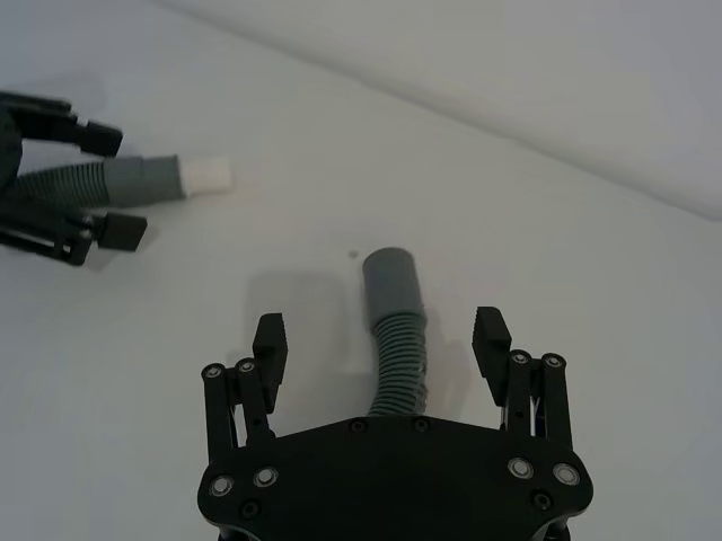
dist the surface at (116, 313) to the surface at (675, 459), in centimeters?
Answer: 28.0 cm
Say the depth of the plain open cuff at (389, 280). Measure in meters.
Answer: 0.208 m
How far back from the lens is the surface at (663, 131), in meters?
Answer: 0.300 m
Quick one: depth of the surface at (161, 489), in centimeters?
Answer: 18.4 cm
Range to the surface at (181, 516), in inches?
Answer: 7.1 in
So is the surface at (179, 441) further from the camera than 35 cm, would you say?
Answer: Nope
